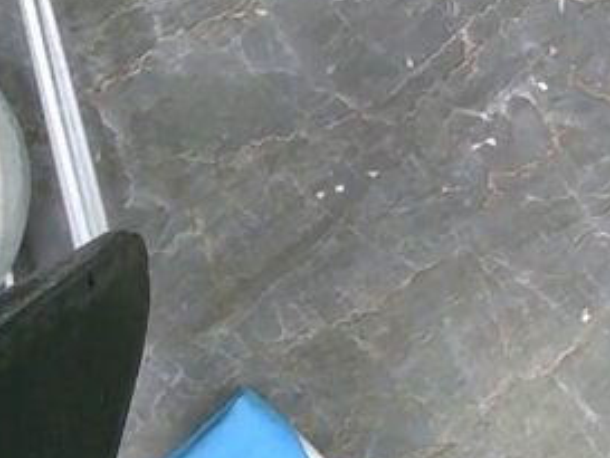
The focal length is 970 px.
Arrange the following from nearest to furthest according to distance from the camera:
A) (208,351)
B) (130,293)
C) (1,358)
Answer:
1. (1,358)
2. (130,293)
3. (208,351)

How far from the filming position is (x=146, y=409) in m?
0.340

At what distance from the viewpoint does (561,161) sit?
363 millimetres

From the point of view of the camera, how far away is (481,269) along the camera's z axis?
355mm

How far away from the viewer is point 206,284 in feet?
1.137

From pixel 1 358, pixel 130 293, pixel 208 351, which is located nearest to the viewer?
pixel 1 358

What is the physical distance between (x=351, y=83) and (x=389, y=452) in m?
0.133

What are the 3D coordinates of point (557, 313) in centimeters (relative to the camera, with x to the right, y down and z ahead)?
(9.4, 3.2, 35.5)

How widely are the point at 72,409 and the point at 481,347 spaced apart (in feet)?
0.805

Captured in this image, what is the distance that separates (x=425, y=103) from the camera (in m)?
0.361

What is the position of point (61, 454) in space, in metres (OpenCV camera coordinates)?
(-0.028, 0.026, 0.121)

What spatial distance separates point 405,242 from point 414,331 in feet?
0.106

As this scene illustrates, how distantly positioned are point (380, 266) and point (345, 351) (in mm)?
32

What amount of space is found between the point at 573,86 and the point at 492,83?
3.3cm

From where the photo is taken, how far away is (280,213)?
1.154ft

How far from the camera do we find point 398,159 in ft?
1.173

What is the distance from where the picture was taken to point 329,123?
357mm

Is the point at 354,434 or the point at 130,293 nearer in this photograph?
the point at 130,293

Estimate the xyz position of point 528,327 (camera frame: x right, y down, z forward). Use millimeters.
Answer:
(83, 36, 354)

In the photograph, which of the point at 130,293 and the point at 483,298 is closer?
the point at 130,293

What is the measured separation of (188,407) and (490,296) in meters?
0.113

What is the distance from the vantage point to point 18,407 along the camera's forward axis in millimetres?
110
